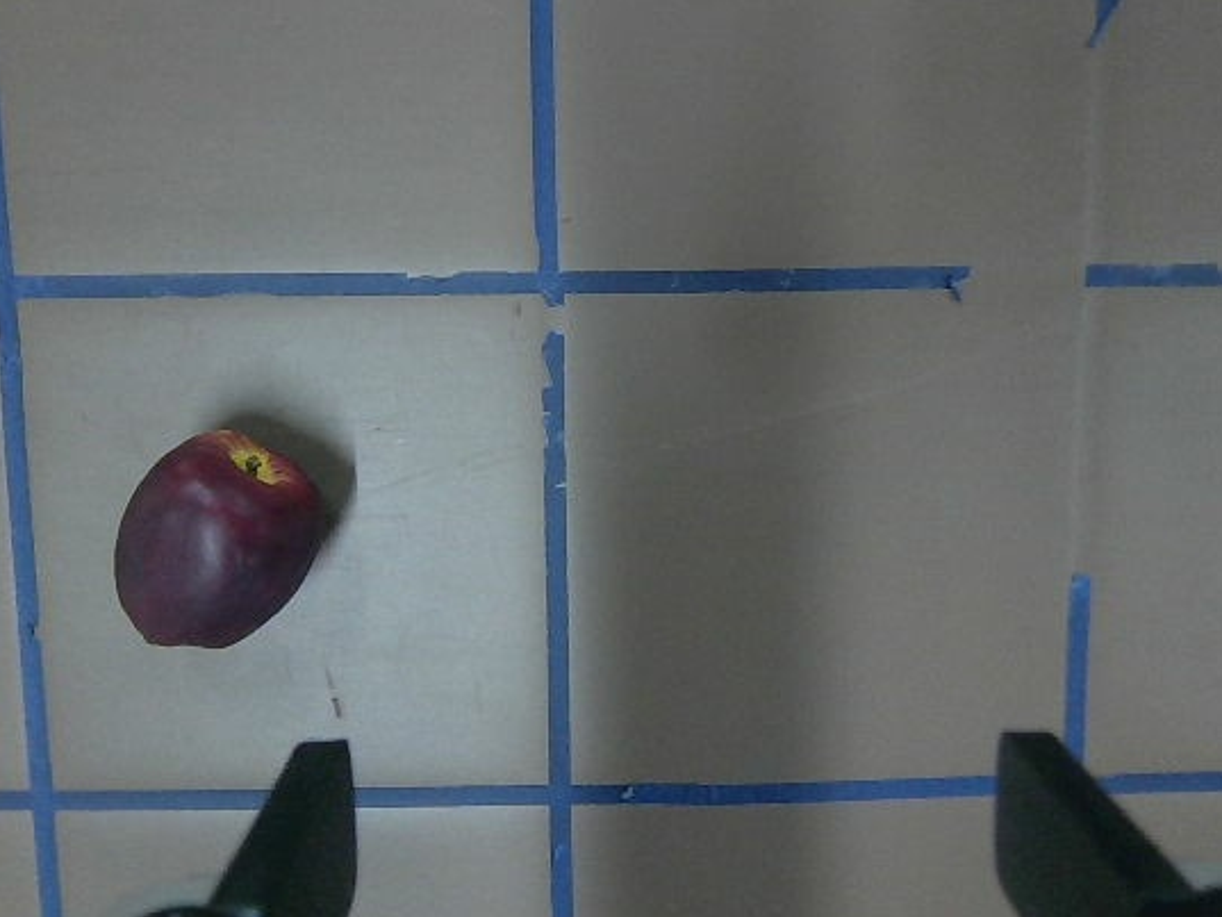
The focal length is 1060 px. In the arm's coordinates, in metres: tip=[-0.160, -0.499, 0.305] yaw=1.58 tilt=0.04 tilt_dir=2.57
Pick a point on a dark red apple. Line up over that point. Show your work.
Dark red apple: at (224, 524)
Going straight down, the gripper lands at: (605, 451)
Offset right in the picture ≈ -0.150 m
Offset up in the picture ≈ -0.017 m
Picture right, in the arm's axes = (cos(yaw), sin(yaw)) = (cos(1.58), sin(1.58)) = (-0.009, 1.000)
Picture up, in the arm's axes = (-sin(yaw), cos(yaw)) = (-1.000, -0.009)
Move = offset right · picture right + offset up · picture up = -0.150 · (-0.009, 1.000) + (-0.017) · (-1.000, -0.009) = (0.018, -0.150) m
Goal = tip + move = (-0.160, -0.499) + (0.018, -0.150) = (-0.142, -0.649) m
Distance to move = √(0.018² + (-0.150)²) = 0.151 m
Lined up already (within 0.02 m)? 0.151 ≥ 0.02, so no
